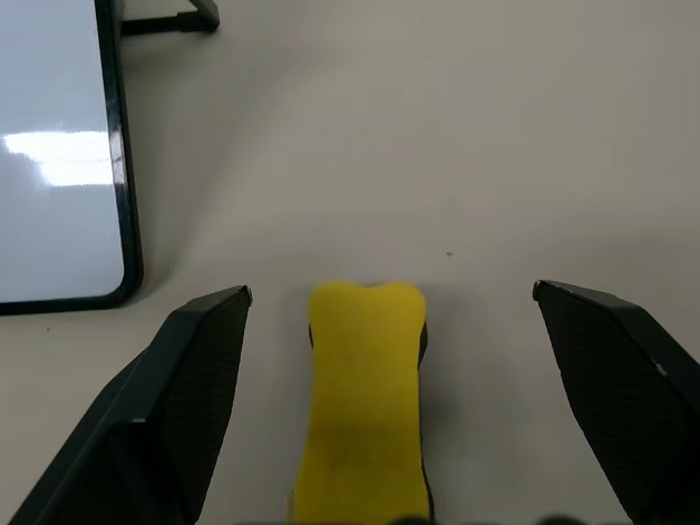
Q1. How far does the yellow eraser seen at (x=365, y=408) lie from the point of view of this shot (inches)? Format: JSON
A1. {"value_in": 4.0}

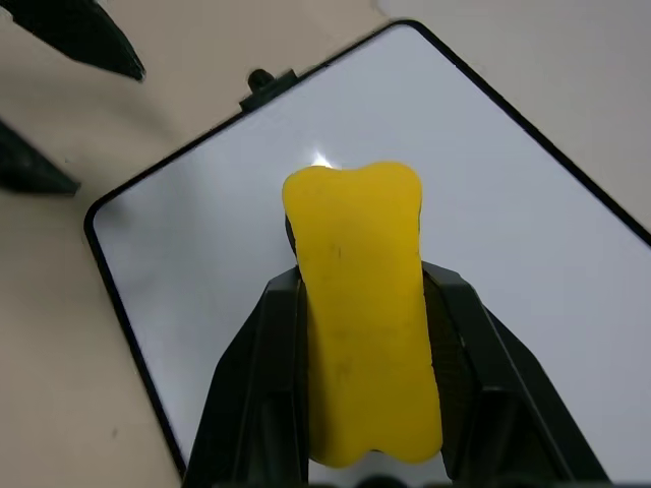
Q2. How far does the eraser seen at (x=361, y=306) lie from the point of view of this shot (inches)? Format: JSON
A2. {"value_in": 3.3}

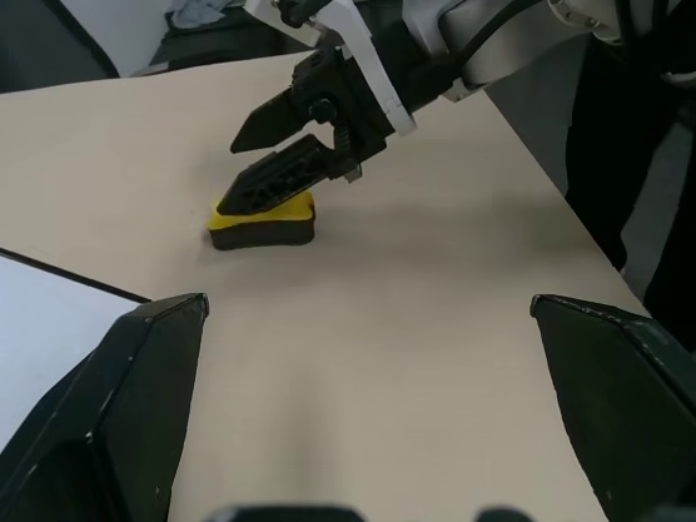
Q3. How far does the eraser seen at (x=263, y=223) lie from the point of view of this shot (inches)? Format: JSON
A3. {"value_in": 12.9}

